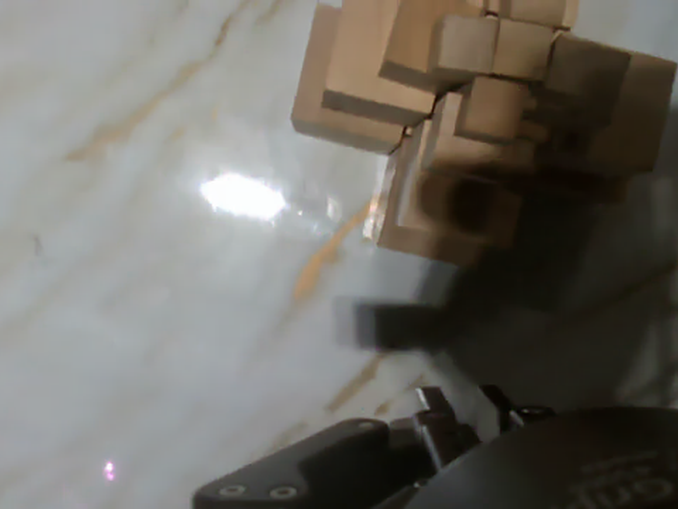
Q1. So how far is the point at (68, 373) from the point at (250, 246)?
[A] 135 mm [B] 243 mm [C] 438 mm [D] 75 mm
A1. [A] 135 mm

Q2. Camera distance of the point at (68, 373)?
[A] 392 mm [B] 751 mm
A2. [A] 392 mm

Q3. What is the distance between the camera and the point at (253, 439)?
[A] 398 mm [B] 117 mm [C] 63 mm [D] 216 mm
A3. [A] 398 mm

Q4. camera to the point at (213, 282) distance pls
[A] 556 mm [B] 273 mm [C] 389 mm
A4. [C] 389 mm

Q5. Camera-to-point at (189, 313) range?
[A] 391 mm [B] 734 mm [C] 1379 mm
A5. [A] 391 mm

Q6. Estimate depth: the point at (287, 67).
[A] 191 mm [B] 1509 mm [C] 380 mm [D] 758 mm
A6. [C] 380 mm

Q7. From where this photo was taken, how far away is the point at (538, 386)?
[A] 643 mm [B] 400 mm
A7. [B] 400 mm

